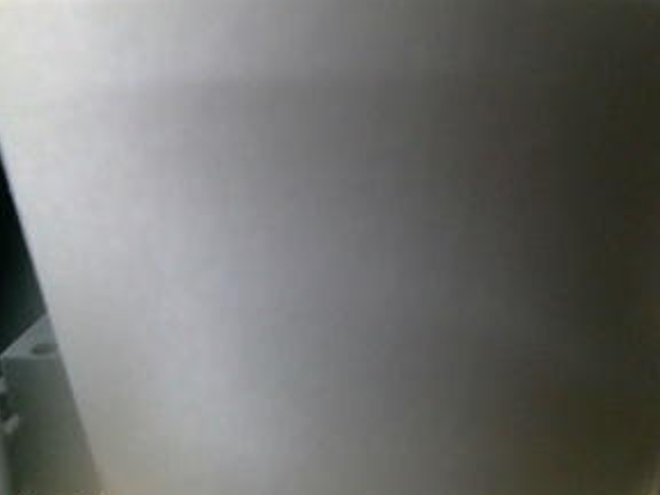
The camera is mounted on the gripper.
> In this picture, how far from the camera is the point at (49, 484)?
~73 mm
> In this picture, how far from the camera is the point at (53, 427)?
~71 mm
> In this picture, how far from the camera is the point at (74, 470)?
~74 mm
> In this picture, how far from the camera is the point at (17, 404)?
~69 mm
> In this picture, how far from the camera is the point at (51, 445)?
~71 mm
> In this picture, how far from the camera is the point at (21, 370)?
~67 mm
